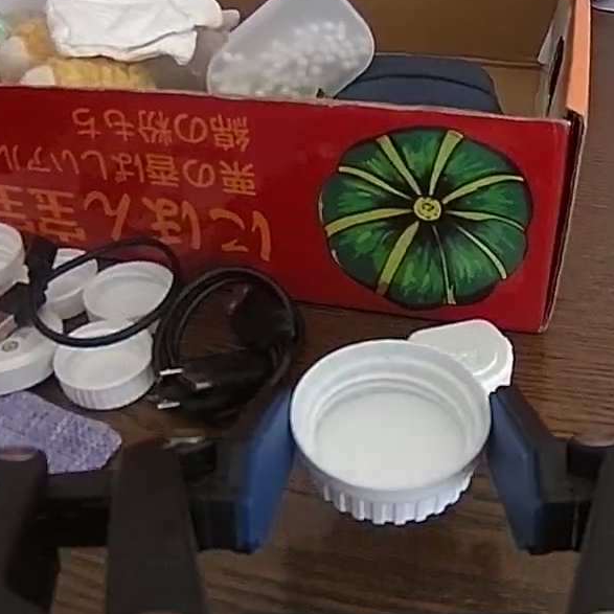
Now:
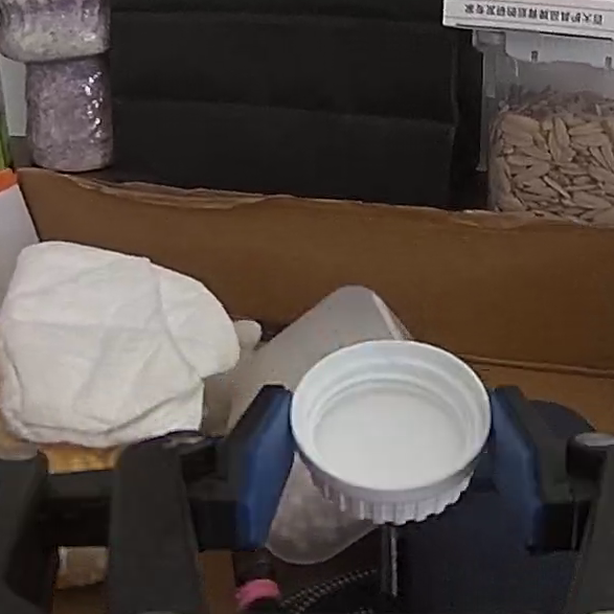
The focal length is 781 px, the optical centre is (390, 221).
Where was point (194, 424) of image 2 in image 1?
[189, 49]
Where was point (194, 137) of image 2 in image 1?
out of view
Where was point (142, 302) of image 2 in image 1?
out of view
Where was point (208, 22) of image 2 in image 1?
out of view
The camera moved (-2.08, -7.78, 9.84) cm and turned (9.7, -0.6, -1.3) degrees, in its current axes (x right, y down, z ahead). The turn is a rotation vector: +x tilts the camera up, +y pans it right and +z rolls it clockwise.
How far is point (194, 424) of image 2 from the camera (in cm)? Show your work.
In image 1: (189, 49)
Lens distortion: too large to triangulate
Estimated depth ≈ 21.4 cm
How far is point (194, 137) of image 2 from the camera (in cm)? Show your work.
In image 1: out of view, so can't triangulate
Estimated depth ≈ 53.2 cm
